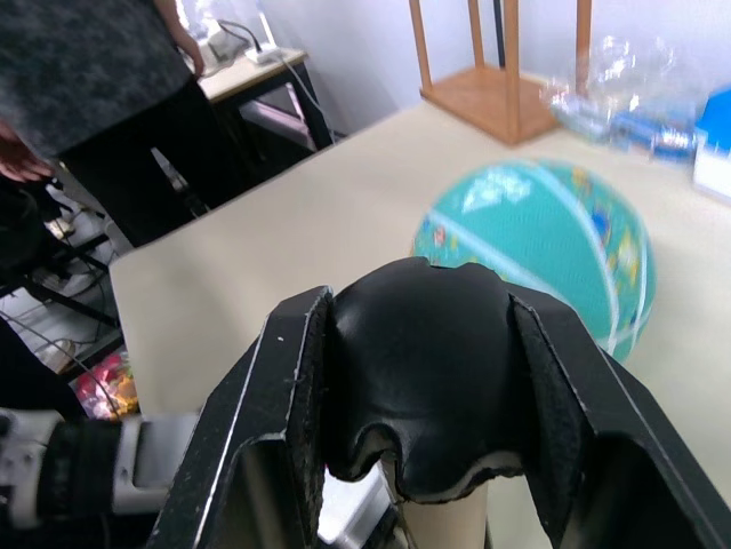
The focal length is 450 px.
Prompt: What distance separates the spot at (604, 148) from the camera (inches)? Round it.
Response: 22 in

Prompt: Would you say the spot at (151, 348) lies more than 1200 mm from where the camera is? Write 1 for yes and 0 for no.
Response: 0

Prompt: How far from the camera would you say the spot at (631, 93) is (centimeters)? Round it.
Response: 55 cm

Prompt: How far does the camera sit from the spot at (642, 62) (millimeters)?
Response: 553 mm

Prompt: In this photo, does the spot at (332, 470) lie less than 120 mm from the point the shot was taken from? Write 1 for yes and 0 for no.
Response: 1

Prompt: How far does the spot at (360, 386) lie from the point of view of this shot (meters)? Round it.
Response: 0.07 m

